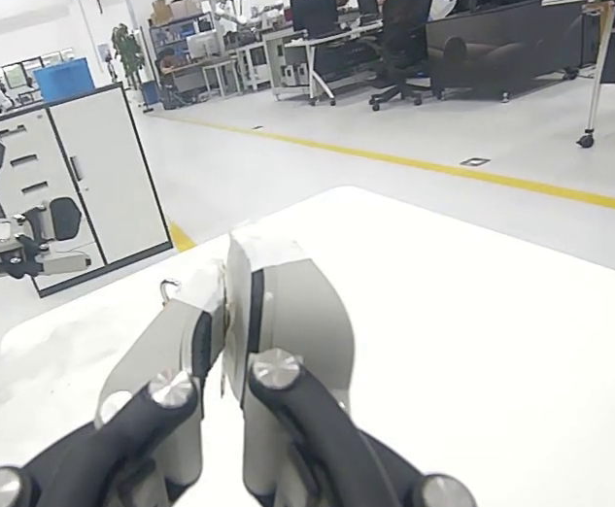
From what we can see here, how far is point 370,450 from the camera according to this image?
7.6 cm

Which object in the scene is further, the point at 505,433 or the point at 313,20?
the point at 313,20

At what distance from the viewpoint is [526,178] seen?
2.59 metres

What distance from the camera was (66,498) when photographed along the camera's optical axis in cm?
5.9

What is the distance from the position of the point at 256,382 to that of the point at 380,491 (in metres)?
0.03

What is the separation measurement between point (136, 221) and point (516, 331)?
237.1 cm

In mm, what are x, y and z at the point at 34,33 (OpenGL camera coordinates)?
(-3597, 3005, -5660)

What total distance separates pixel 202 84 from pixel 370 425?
6.55 m

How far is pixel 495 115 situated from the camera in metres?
3.67

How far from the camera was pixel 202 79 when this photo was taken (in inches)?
245.94

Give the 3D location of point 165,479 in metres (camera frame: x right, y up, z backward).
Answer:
(-0.024, -0.040, -0.079)

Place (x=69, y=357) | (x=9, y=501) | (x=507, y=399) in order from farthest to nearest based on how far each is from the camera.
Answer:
(x=69, y=357)
(x=507, y=399)
(x=9, y=501)

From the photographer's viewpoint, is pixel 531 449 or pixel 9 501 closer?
pixel 9 501

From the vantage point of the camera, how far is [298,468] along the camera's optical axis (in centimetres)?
8.1

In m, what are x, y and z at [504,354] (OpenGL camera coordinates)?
(0.154, -0.081, -0.408)

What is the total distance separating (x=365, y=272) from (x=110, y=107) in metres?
2.15

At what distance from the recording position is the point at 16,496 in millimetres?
61

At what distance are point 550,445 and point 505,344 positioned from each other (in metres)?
0.10

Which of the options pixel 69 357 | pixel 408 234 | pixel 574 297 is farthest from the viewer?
pixel 408 234

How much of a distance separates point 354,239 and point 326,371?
1.807 ft

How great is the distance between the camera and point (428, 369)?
407 millimetres

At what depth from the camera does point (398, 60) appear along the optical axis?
4.67 m

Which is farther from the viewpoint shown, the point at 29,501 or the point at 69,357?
the point at 69,357
